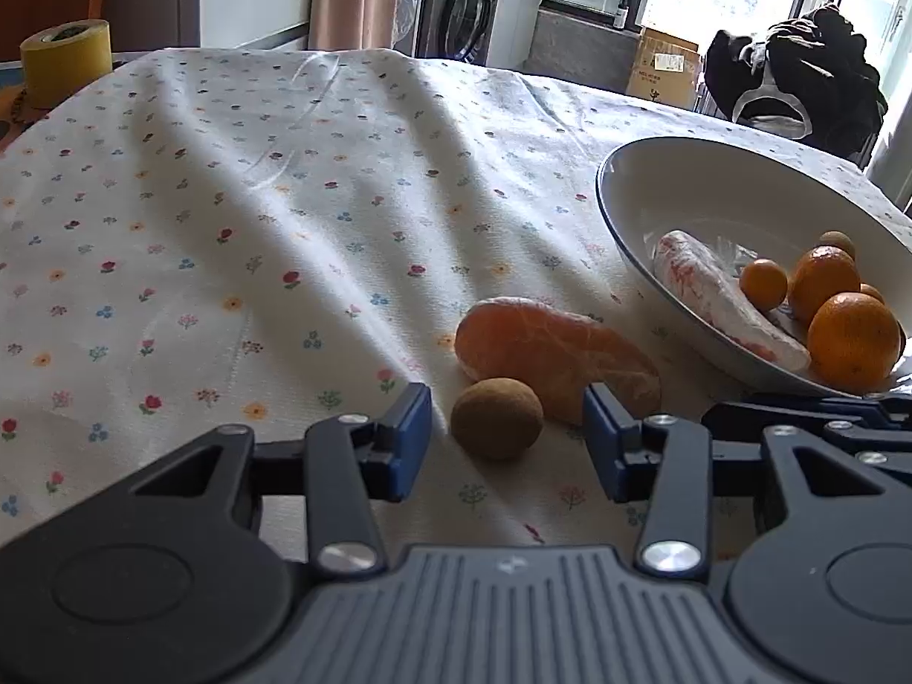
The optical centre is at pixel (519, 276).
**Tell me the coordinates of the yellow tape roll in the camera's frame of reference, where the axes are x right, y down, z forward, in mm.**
(-325, -151, 288)

